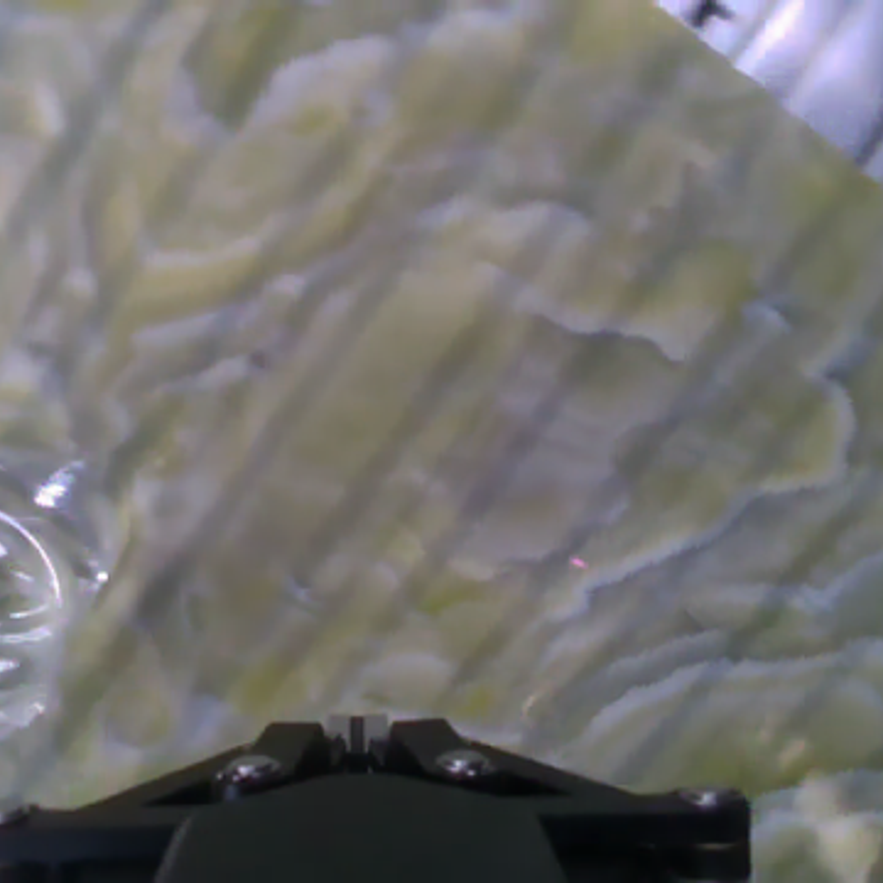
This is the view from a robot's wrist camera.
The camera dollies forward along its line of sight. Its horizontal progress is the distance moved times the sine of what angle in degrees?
Roughly 15°
